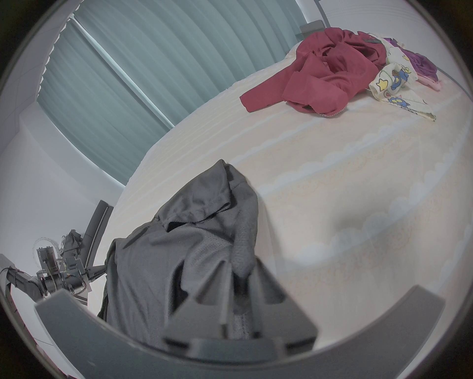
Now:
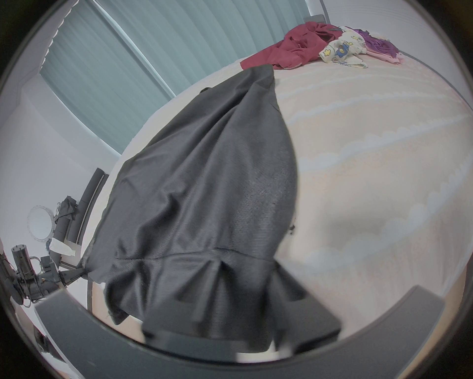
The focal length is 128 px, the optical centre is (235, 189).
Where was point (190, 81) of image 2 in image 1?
[187, 109]
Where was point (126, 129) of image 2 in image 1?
[127, 160]
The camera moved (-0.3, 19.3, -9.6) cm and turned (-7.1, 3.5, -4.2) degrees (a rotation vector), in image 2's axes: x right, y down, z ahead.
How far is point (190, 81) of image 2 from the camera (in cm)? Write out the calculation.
In image 1: (187, 109)
Lens distortion: too large to triangulate
Depth ≈ 113.2 cm
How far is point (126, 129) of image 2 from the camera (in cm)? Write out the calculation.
In image 1: (127, 160)
Lens distortion: too large to triangulate
Depth ≈ 146.9 cm
